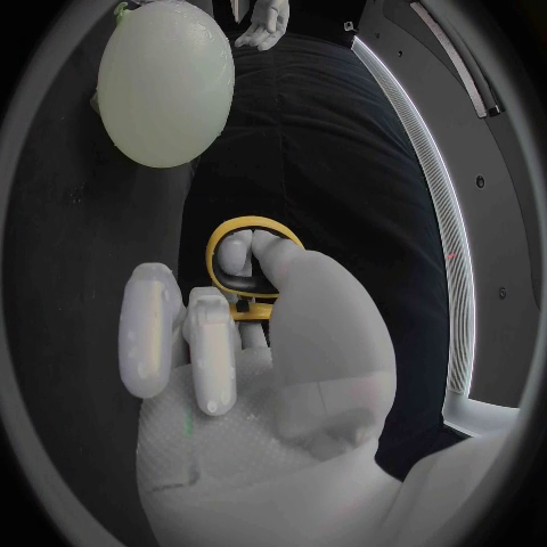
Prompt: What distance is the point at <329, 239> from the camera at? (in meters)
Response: From the viewpoint of this photo, the point at <329, 239> is 0.695 meters away.

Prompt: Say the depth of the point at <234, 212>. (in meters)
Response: Seen from the camera, the point at <234, 212> lies at a depth of 0.655 meters.

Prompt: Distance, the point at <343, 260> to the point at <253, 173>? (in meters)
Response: The estimated distance from the point at <253, 173> to the point at <343, 260> is 0.550 meters.

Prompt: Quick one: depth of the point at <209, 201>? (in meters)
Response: Relative to the camera, the point at <209, 201> sits at a depth of 0.651 meters.

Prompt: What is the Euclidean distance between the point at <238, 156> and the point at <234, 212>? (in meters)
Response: The direct distance between the point at <238, 156> and the point at <234, 212> works out to 0.271 meters.

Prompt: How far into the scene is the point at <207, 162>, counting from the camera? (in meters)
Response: The point at <207, 162> has a depth from the camera of 0.683 meters.

